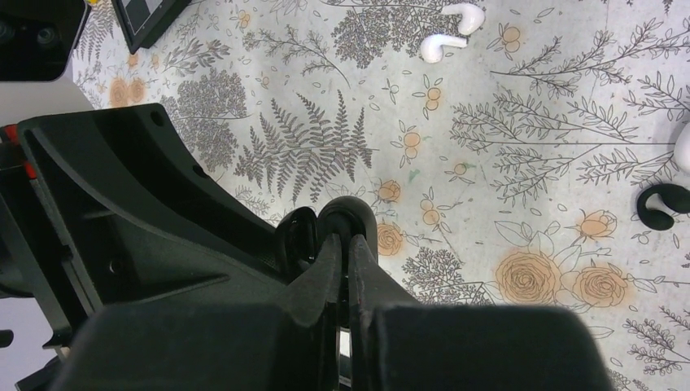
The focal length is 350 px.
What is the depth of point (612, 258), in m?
0.21
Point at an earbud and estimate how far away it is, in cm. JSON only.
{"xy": [674, 195], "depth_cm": 19.2}
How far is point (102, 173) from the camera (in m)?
0.13
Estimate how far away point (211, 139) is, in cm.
37.6
